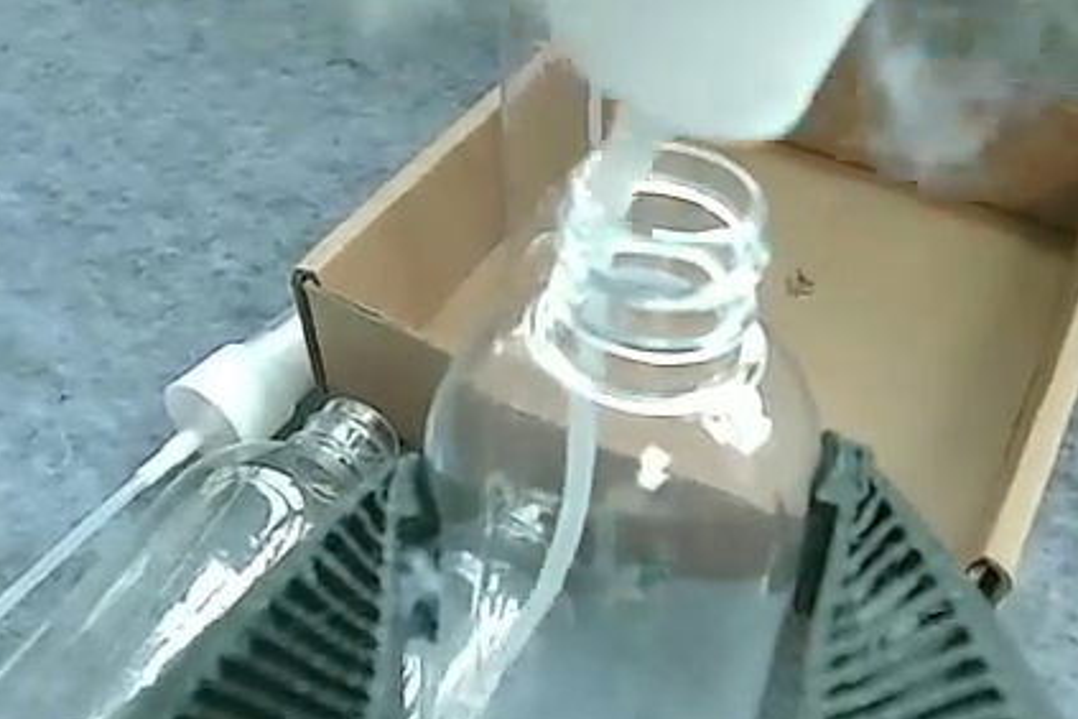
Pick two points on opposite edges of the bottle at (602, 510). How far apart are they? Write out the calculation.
Real span ≈ 3.8 cm
Opposite edges: (438, 501), (801, 523)
Span in pixels = √((801 − 438)² + (523 − 501)²) = 364 px
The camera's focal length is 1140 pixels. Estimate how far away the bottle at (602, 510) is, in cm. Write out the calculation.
Depth = focal length × real span ÷ span in pixels = 1140 × 3.8 ÷ 364 = 11.9 cm
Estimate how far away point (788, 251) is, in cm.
31.5
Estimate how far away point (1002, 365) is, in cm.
28.6
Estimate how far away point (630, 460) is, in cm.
11.1
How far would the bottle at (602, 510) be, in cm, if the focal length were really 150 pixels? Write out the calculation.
Depth = focal length × real span ÷ span in pixels = 150 × 3.8 ÷ 364 = 1.6 cm
